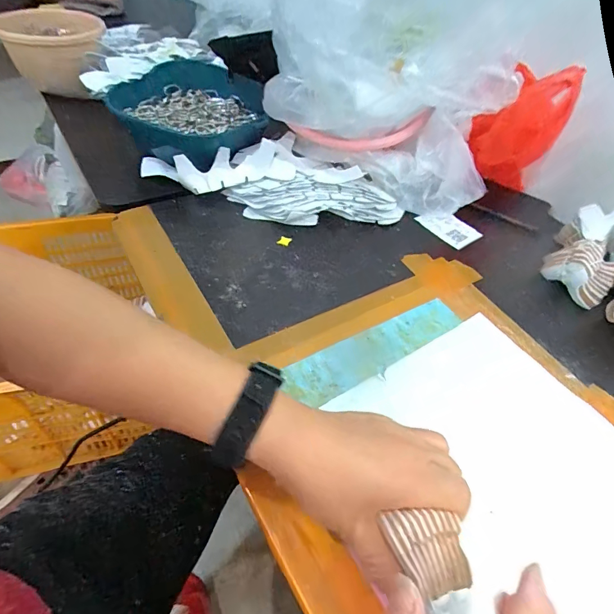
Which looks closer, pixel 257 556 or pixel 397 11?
pixel 397 11

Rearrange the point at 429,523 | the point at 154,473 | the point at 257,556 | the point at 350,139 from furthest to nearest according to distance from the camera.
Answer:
the point at 257,556
the point at 350,139
the point at 154,473
the point at 429,523

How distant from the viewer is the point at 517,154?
54.5 centimetres

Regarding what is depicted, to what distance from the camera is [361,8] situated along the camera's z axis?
56.6 centimetres

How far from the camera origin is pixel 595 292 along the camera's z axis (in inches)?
18.87

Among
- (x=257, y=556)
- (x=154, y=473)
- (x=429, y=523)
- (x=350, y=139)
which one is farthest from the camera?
(x=257, y=556)

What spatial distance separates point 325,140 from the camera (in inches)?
22.54

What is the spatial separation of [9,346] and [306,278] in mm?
303

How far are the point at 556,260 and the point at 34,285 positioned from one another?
545mm

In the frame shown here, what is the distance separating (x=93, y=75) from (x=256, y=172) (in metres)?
0.311

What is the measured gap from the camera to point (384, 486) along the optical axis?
0.801 ft

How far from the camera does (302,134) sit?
570mm

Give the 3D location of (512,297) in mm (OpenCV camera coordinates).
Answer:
(275, -13, 529)

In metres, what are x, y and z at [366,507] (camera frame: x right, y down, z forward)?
(0.037, 0.124, 0.245)

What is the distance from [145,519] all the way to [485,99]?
0.683m

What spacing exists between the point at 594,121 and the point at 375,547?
0.620m

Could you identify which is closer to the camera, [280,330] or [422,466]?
[422,466]

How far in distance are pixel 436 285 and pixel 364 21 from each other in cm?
42.0

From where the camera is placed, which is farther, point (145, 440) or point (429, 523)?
point (145, 440)

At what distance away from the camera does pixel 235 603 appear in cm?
84.7

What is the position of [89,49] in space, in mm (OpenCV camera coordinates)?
(-362, -427, 657)

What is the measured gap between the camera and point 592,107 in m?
0.537

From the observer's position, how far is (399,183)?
572 millimetres
